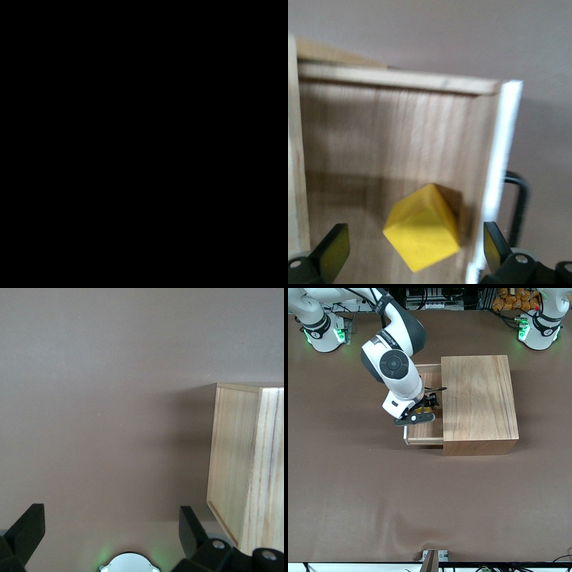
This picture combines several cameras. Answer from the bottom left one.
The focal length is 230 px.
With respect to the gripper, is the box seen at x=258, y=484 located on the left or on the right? Right
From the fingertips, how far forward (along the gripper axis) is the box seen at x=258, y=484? 10.3 inches
